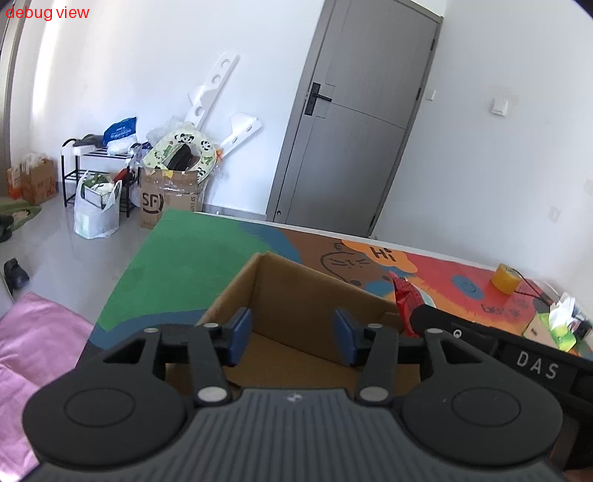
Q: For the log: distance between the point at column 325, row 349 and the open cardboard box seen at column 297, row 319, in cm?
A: 4.3 centimeters
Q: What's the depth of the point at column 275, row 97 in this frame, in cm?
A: 157.9 centimeters
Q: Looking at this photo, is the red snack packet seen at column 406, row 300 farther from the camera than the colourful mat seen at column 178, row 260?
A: no
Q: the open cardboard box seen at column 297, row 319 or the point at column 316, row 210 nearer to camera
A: the open cardboard box seen at column 297, row 319
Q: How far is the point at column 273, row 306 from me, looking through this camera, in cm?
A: 25.9 centimeters
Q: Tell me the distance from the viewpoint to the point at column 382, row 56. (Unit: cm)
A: 147.7 centimeters
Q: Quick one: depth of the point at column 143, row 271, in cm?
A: 31.7 centimeters
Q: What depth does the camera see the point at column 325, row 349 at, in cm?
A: 26.1 centimeters
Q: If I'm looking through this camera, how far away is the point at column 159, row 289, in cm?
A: 30.2 centimeters
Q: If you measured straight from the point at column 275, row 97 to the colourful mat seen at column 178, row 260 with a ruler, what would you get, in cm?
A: 156.3 centimeters
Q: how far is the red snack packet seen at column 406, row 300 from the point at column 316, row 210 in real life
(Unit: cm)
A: 190.3 centimeters
